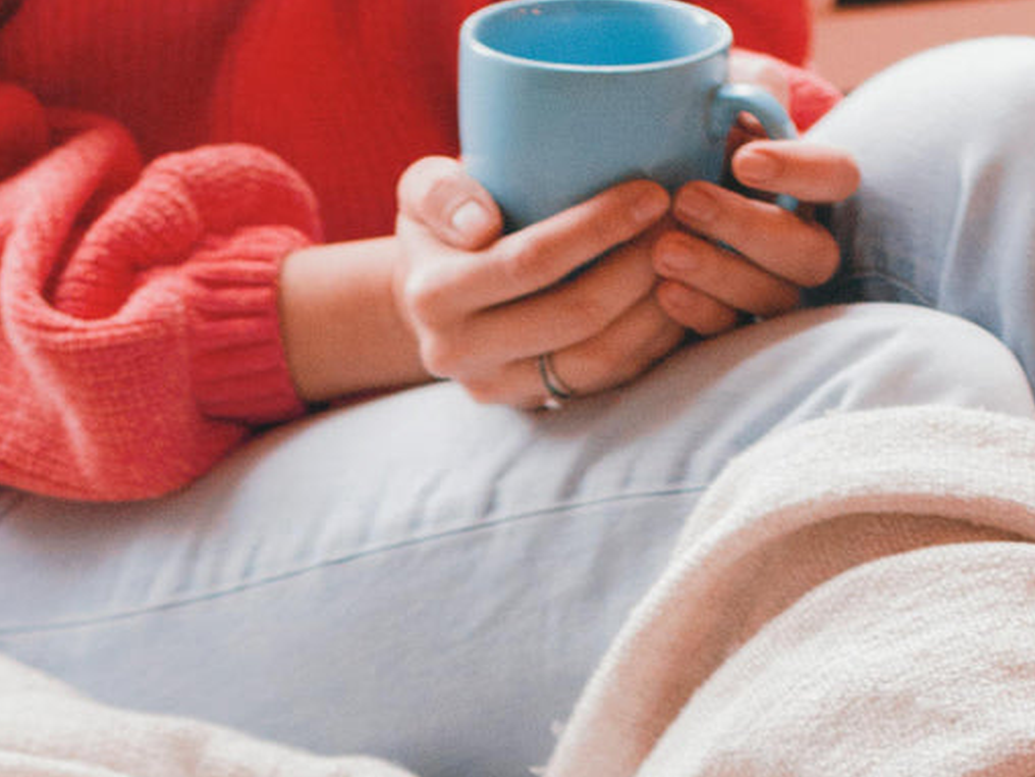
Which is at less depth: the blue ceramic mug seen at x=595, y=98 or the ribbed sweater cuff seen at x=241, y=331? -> the blue ceramic mug
